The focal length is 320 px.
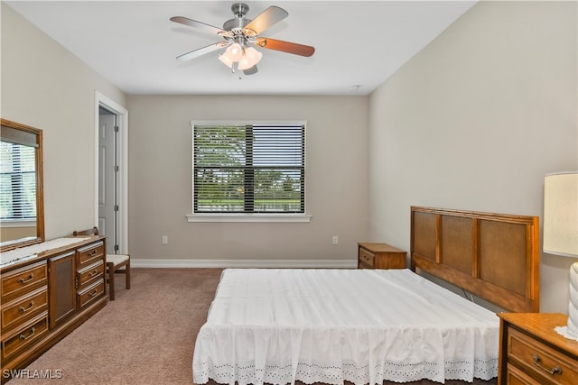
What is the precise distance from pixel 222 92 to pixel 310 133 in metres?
1.48

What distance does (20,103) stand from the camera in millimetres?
2670

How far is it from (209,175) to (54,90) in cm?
229

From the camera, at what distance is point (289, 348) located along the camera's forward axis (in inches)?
73.3

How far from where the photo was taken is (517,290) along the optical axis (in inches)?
77.5

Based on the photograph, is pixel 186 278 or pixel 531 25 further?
pixel 186 278

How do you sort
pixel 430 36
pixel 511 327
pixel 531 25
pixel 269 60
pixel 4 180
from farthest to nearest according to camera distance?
1. pixel 269 60
2. pixel 430 36
3. pixel 4 180
4. pixel 531 25
5. pixel 511 327

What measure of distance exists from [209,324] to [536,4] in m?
2.76

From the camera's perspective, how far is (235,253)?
5039mm

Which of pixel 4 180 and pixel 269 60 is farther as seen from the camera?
pixel 269 60

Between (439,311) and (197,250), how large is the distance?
381 cm

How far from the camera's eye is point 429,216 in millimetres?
3068

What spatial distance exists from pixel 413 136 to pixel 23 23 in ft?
12.5

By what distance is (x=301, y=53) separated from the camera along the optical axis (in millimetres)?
2547

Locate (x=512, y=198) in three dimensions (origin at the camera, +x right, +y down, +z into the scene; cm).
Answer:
(149, 4, 214)

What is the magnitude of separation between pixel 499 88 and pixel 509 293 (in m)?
1.39

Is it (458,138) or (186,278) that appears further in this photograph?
(186,278)

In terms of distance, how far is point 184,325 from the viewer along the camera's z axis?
9.57 ft

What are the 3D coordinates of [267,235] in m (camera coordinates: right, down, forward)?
(-0.33, 0.68, 5.04)

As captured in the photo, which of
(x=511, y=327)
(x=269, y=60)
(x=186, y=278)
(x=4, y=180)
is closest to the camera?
(x=511, y=327)

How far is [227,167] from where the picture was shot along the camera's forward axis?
5.03m

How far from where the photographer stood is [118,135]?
4.79 meters

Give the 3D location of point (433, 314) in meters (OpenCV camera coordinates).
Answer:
(0.93, 0.78, 2.06)
